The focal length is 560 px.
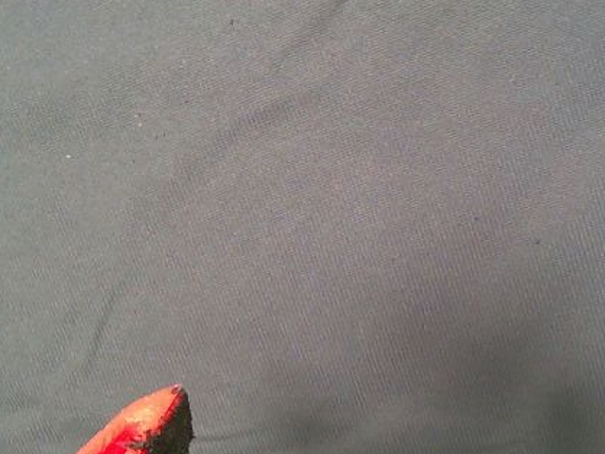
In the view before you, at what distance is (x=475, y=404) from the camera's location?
15.1cm

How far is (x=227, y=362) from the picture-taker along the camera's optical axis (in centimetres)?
16.3

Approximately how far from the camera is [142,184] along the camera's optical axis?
16.5cm

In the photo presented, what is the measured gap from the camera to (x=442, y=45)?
5.94 inches

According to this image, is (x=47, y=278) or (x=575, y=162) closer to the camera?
(x=575, y=162)

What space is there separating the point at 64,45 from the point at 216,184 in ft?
0.189

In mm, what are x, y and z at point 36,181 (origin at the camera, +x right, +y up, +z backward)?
(-76, 13, -171)

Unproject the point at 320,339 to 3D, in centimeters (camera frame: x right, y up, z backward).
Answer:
(0.5, -3.2, -15.8)

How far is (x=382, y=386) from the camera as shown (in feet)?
0.511

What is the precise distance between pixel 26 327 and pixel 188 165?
0.070 metres

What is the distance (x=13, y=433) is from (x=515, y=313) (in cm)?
15.6

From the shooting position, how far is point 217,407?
0.164 metres

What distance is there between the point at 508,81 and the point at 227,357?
0.110m

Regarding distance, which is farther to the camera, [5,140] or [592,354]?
[5,140]

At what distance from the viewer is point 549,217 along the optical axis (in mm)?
147

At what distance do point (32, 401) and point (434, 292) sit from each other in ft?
0.413

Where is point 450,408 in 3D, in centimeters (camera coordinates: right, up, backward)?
(4.2, -5.2, -15.3)

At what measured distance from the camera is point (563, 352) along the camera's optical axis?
147mm

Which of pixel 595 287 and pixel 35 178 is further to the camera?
pixel 35 178

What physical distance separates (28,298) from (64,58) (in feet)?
0.230

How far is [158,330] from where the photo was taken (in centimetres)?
16.6
